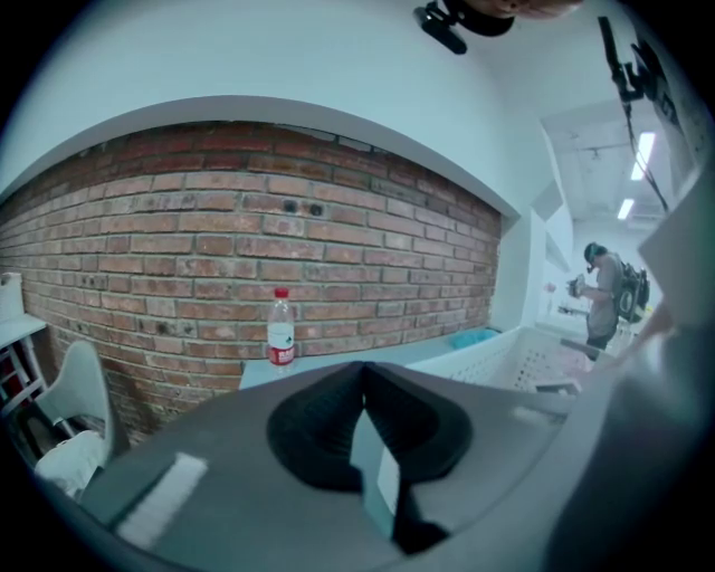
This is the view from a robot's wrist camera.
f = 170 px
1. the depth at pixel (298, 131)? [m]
0.382
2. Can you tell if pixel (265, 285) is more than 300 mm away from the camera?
yep
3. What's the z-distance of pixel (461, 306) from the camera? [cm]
75.2
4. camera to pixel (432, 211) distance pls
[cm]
60.5
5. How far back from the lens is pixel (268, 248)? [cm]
41.1
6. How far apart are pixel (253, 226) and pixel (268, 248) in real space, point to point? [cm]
7.3
